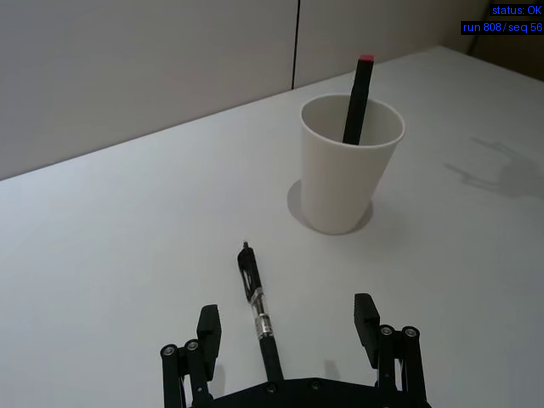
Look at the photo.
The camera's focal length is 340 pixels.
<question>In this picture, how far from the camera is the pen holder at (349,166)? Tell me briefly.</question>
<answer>11.4 inches from the camera.</answer>
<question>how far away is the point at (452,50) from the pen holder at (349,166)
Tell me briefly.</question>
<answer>roughly 31.3 inches</answer>
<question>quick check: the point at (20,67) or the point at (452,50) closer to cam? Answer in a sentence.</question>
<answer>I'd say the point at (20,67).</answer>
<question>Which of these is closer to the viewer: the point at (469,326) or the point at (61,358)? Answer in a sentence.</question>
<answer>The closer one is the point at (61,358).</answer>
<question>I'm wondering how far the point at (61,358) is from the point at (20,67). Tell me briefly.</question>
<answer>Somewhere around 10.5 inches.</answer>
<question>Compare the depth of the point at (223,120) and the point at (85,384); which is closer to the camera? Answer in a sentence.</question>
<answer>The point at (85,384) is nearer the lens.</answer>
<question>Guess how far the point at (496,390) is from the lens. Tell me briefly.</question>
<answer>10.5 inches.</answer>
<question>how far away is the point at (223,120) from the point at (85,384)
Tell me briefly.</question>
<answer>14.3 inches or so.</answer>
